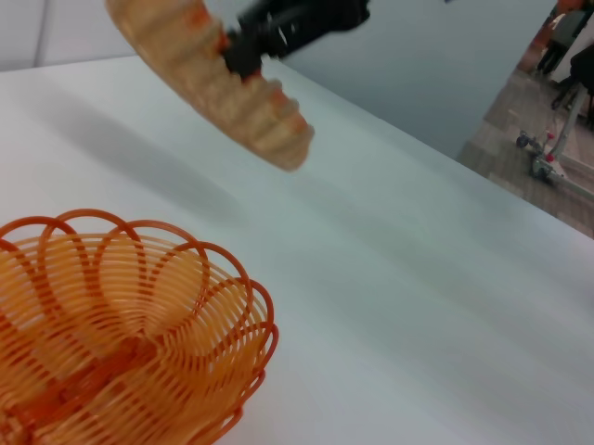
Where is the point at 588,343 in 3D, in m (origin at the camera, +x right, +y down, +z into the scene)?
(0.252, 0.101, 0.484)

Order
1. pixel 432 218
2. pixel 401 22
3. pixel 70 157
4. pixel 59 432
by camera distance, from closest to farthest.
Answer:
1. pixel 59 432
2. pixel 70 157
3. pixel 432 218
4. pixel 401 22

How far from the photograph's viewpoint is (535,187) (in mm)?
3033

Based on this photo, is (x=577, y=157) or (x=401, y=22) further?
(x=577, y=157)

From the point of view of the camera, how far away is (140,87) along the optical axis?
0.546 m

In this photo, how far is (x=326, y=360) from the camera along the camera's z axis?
1.091 feet

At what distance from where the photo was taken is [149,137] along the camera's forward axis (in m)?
0.470

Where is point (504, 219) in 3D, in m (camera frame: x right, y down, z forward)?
(0.244, -0.007, 0.651)

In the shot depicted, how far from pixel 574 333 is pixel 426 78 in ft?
1.434

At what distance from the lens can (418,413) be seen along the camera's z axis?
1.072 feet

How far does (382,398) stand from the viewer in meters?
0.326

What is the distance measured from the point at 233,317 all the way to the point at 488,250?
35.2cm

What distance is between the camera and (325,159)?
0.585 meters

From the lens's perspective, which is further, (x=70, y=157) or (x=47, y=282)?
(x=70, y=157)

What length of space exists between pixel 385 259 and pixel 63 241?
0.266 metres

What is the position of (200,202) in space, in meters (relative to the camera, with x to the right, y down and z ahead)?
(-0.067, -0.017, 0.420)

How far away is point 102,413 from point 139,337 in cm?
4.7

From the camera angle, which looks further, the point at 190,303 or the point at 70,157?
the point at 70,157

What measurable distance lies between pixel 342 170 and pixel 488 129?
3.368 meters

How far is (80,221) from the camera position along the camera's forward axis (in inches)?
13.70

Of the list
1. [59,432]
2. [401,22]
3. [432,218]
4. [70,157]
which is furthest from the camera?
[401,22]

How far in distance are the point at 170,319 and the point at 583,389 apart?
31.2cm

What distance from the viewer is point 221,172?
0.469 meters
